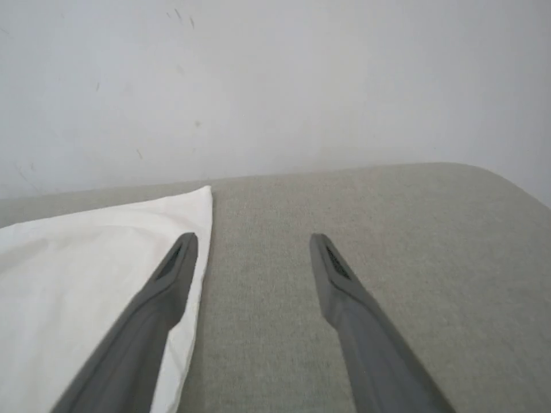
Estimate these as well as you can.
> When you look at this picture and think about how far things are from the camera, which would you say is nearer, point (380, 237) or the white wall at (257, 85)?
Point (380, 237).
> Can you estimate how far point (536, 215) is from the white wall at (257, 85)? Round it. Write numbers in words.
Forty-one centimetres.
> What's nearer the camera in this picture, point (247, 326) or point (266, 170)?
Point (247, 326).
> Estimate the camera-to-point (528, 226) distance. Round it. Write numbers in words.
Twenty-nine centimetres.
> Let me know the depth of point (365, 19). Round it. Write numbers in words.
Forty-two centimetres.
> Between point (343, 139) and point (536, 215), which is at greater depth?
Point (343, 139).
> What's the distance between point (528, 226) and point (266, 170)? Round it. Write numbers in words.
Forty centimetres.
